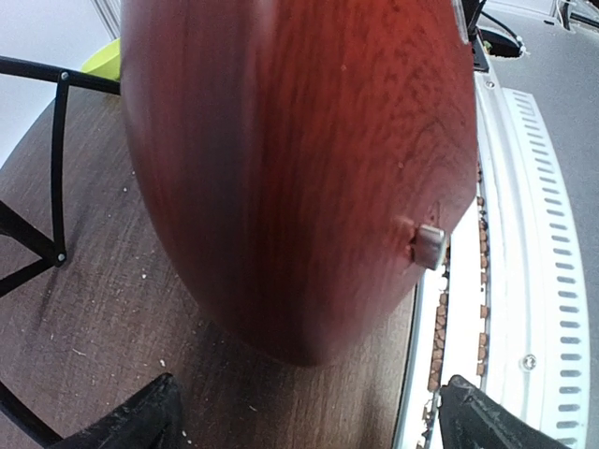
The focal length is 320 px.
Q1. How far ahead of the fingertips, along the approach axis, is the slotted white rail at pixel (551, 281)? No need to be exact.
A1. Around 0.08 meters.

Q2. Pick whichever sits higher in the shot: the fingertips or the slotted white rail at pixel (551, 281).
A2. The slotted white rail at pixel (551, 281).

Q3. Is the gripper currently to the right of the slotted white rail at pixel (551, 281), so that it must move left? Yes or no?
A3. No.

